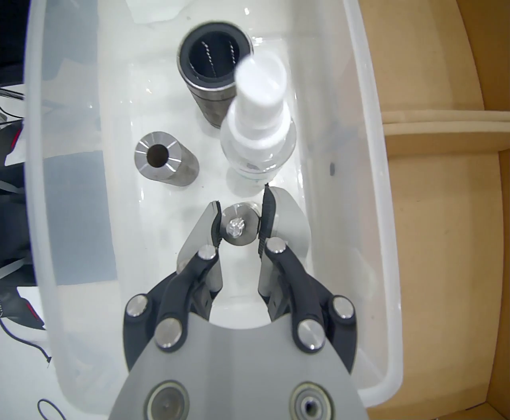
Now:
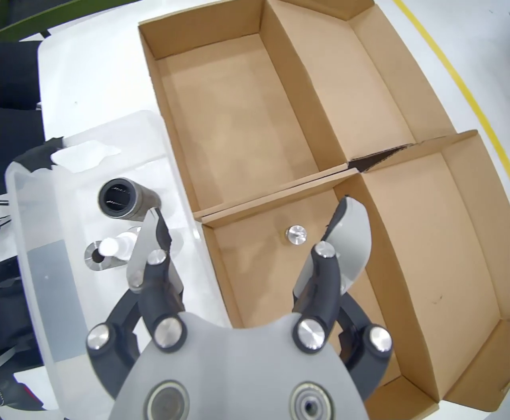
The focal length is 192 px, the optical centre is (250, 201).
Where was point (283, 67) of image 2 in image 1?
out of view
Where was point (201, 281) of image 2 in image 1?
hidden
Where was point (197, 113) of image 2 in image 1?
out of view
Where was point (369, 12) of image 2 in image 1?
out of view
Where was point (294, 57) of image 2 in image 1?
out of view
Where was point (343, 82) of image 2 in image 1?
out of view
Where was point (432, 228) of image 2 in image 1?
out of view
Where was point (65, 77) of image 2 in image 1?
out of view
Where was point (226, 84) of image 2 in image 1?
out of view
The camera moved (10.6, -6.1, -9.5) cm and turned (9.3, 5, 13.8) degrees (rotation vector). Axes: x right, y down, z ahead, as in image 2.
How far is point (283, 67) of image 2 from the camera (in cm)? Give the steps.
Match in image 1: out of view, so can't triangulate
Depth by eye ≈ 31.0 cm
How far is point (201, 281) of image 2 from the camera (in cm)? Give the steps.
Match in image 1: hidden, so can't triangulate
Depth by eye ≈ 27.9 cm
